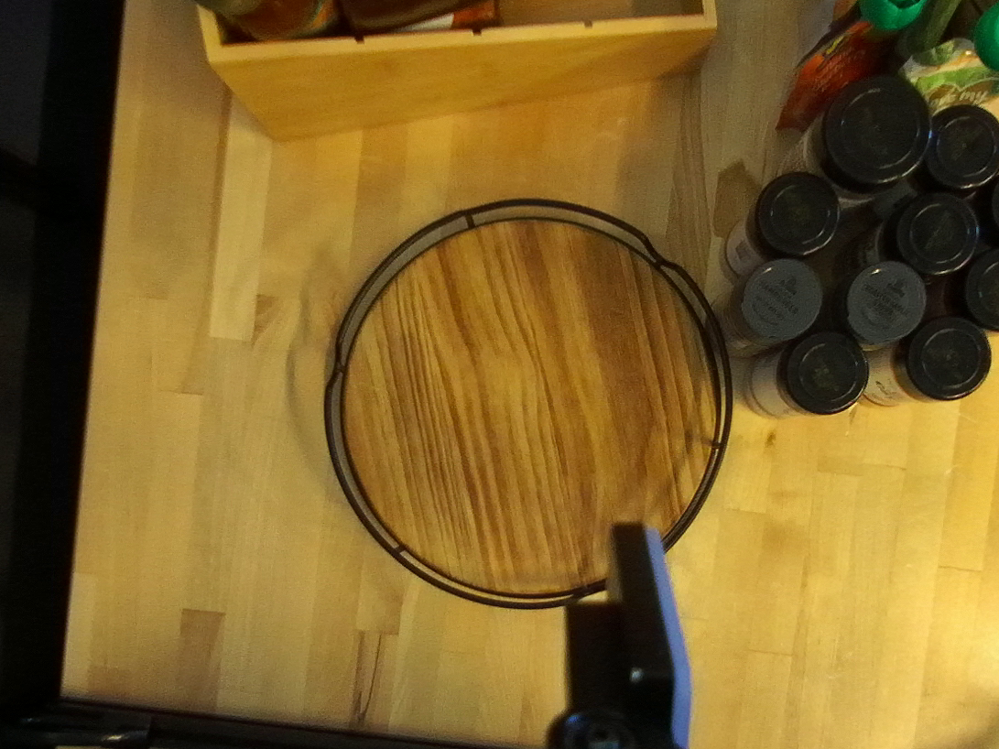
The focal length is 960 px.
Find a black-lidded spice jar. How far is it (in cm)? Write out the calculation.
Pixel: (810, 374)
Opposite edges: (803, 338), (807, 414)
Size in the image = √((807 - 803)² + (414 - 338)²) = 76 px
Actual size ≈ 3.9 cm
Distance from the camera = focal length × actual size / size in the image = 960 × 3.9 / 76 = 49.3 cm
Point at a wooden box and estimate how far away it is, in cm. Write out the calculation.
Pixel: (597, 33)
Opposite edges: (220, 76), (715, 27)
Size in the image = √((715 - 220)² + (76 - 27)²) = 497 px
Actual size ≈ 27.0 cm
Distance from the camera = focal length × actual size / size in the image = 960 × 27.0 / 497 = 52.2 cm
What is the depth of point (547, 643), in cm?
61.8
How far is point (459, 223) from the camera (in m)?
0.602
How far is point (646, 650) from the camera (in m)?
0.114
